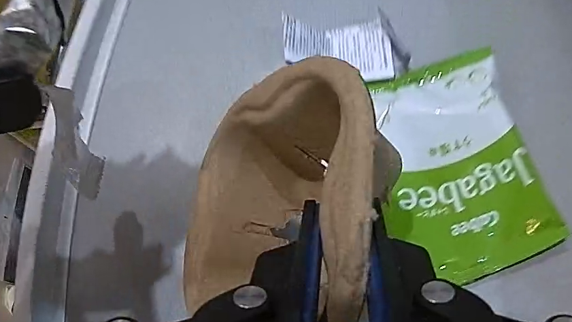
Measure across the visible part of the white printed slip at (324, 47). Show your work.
Real span ≈ 7.1 cm
Opposite edges: (283, 50), (402, 44)
Span in the image = √((402 - 283)² + (50 - 44)²) = 119 px
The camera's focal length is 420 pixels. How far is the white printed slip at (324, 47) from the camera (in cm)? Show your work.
Depth = focal length × real span / span in the image = 420 × 7.1 / 119 = 25.1 cm
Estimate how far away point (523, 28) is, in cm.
25.7
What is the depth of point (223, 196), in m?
0.149
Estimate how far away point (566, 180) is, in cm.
20.5
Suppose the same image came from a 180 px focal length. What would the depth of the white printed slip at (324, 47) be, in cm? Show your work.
Depth = focal length × real span / span in the image = 180 × 7.1 / 119 = 10.7 cm
